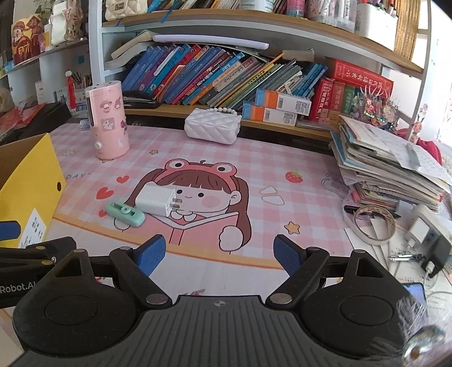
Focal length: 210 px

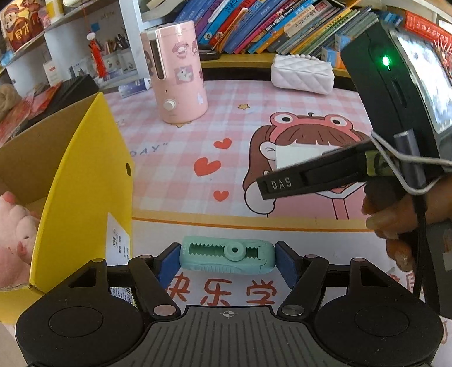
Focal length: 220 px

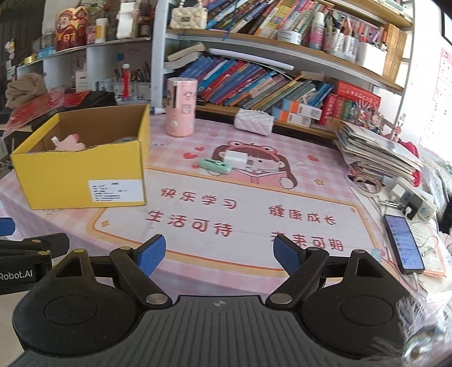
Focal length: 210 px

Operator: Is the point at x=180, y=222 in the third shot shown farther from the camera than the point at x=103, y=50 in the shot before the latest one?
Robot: Nope
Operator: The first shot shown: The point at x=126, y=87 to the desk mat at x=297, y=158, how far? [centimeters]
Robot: 55.7
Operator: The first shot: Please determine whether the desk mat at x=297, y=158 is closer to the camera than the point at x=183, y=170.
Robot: Nope
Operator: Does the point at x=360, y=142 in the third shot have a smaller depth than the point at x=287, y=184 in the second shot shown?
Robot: Nope
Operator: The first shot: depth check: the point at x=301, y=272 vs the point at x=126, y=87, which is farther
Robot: point at x=126, y=87
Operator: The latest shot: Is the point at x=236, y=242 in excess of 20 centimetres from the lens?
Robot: Yep
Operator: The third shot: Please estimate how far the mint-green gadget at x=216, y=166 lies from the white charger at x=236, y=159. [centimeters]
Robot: 4.9
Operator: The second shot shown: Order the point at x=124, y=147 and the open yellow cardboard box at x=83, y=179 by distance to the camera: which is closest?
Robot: open yellow cardboard box at x=83, y=179
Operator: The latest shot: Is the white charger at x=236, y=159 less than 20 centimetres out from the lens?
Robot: Nope
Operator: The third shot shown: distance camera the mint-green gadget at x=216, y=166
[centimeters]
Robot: 43.9
